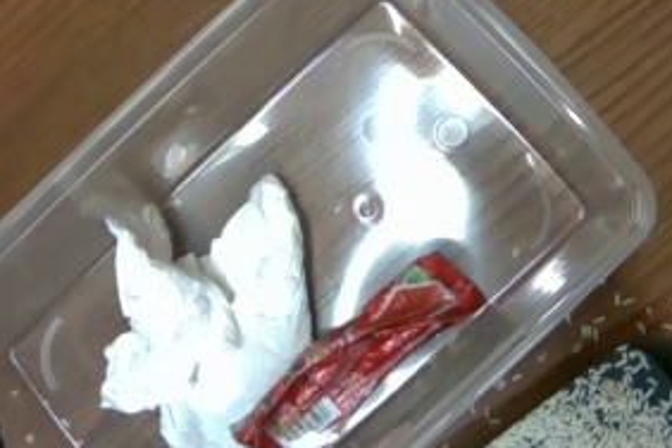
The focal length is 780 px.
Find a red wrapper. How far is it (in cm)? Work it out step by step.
Position in the image: (430, 299)
Edges: (252, 446), (460, 272)
Span in the image = sqrt((460 - 252)^2 + (446 - 272)^2) = 271 px
Real span: about 13.0 cm
Distance from the camera = focal length * real span / span in the image = 780 * 13.0 / 271 = 37.4 cm
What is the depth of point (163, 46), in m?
0.441
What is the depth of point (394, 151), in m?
0.413
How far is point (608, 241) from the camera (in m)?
0.335
